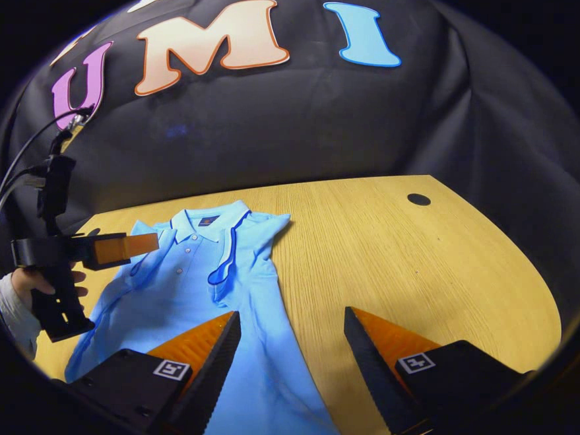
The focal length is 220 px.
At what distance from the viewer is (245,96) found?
0.367 meters

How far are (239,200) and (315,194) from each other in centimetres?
16.5

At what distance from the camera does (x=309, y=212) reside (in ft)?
1.310

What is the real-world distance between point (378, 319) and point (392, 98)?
21.22 inches

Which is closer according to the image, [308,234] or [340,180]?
[308,234]

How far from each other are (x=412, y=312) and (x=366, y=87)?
507 millimetres

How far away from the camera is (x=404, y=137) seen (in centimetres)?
47.8

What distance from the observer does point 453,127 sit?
0.460 meters

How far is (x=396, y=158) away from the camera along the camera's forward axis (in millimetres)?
517

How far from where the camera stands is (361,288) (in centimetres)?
23.8

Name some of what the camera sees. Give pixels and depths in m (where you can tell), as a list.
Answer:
- cable (9, 179)
- shirt (197, 278): 0.265 m

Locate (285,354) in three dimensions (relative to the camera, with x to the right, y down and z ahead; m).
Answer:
(-0.005, 0.150, 0.163)

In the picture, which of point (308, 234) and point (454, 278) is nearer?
point (454, 278)

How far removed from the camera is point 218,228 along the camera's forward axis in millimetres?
366

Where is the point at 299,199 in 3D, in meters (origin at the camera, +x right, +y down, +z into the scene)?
(0.020, -0.043, 0.445)

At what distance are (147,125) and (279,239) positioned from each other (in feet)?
1.383

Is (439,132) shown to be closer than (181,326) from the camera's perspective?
No

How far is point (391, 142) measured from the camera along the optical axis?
0.482m
